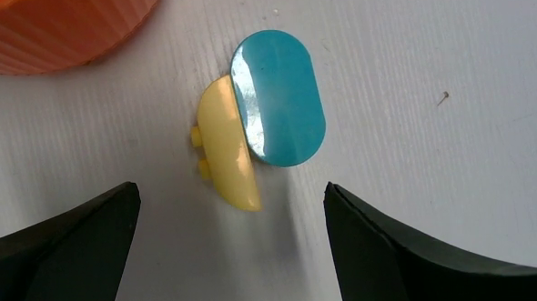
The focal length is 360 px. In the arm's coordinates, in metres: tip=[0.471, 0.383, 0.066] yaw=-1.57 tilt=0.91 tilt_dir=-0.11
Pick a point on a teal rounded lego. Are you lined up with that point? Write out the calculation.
Teal rounded lego: pixel (273, 73)
Spot straight below the gripper: (228, 189)
Offset right in the picture ≈ 0.020 m
Offset up in the picture ≈ 0.052 m
Picture right, in the arm's axes = (cos(yaw), sin(yaw)) = (cos(-1.57), sin(-1.57)) = (0.001, -1.000)
Picture up, in the arm's axes = (-sin(yaw), cos(yaw)) = (1.000, 0.001)
Move = offset right · picture right + offset up · picture up = 0.020 · (0.001, -1.000) + 0.052 · (1.000, 0.001) = (0.052, -0.020) m
Goal = tip + move = (0.471, 0.383) + (0.052, -0.020) = (0.523, 0.363) m
Length of the move = √(0.052² + (-0.020)²) = 0.056 m
Lined up (within 0.02 m)? 0.056 ≥ 0.02, so no
